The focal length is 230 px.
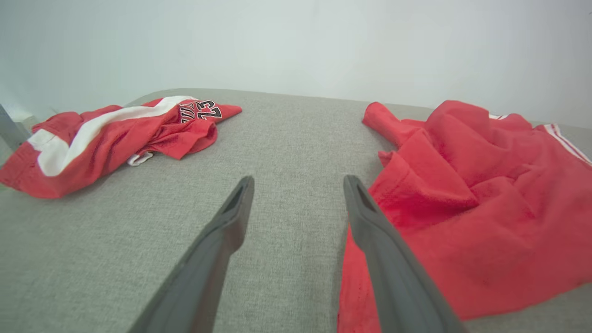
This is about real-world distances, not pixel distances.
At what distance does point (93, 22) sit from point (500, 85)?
1047 millimetres

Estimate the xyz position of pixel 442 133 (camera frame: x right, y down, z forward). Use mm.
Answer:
(171, -50, 255)

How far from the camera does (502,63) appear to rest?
525 millimetres

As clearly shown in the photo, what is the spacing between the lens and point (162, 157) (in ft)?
0.821

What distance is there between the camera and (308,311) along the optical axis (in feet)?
0.489

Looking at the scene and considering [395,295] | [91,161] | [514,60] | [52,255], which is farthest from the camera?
[514,60]

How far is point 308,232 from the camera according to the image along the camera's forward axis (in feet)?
0.617

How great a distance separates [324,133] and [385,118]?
8.6cm

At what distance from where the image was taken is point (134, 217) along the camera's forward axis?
19.1 centimetres

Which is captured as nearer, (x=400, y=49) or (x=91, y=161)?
(x=91, y=161)

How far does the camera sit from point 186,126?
0.838ft

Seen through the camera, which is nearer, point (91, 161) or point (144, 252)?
point (144, 252)

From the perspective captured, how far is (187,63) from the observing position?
1.842 feet

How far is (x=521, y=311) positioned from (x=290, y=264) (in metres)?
0.175

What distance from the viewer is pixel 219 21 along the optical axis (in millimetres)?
505

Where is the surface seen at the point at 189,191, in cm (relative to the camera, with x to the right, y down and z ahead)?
(-10.5, 1.5, 21.4)

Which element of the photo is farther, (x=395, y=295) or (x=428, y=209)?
(x=428, y=209)

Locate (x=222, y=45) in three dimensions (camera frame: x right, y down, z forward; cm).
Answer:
(-18.3, -32.3, 53.4)

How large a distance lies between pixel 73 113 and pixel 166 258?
0.952ft

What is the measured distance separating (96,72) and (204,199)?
67.0 cm

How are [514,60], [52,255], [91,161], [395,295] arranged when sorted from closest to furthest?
[395,295] < [52,255] < [91,161] < [514,60]

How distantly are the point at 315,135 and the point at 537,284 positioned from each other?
0.824 ft

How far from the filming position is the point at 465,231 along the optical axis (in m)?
0.168
